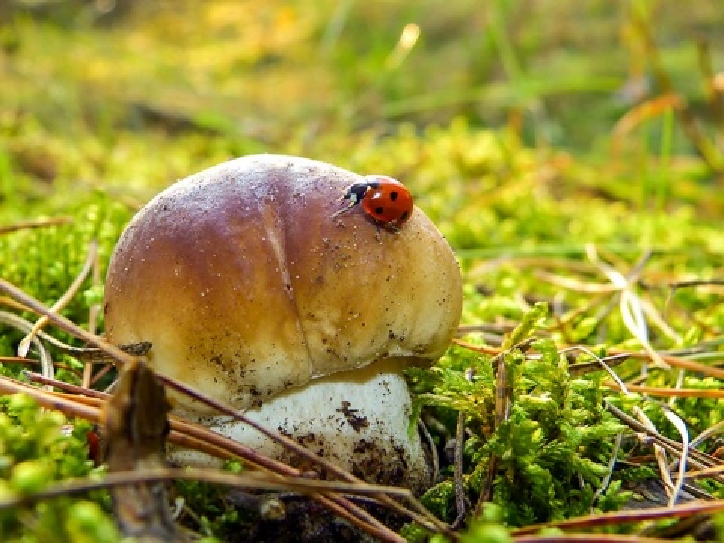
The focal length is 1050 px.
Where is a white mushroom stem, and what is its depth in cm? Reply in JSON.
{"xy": [338, 427], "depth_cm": 11.7}
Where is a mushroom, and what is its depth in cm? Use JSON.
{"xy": [287, 309], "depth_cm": 10.8}
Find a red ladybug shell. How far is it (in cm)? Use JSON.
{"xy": [380, 199], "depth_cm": 11.1}
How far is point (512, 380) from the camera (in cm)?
11.6
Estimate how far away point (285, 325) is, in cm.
10.8
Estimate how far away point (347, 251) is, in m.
0.11
